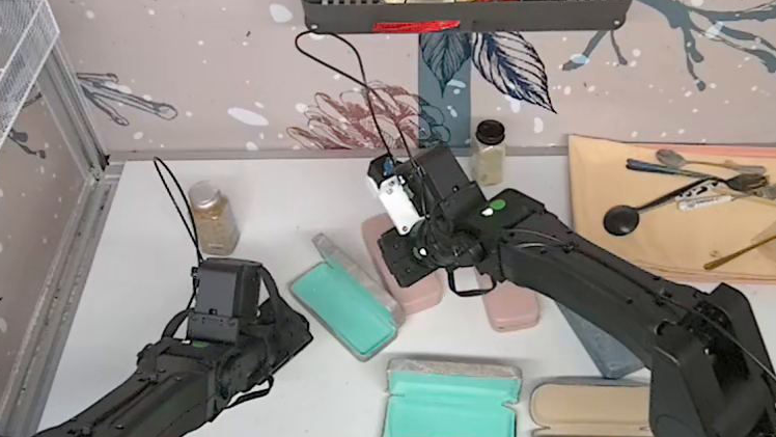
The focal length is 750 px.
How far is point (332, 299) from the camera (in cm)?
105.2
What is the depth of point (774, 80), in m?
1.210
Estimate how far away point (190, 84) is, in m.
1.176
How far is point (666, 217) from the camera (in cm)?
114.2
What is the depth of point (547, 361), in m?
0.982
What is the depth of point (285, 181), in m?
1.258
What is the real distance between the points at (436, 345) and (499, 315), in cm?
9.9
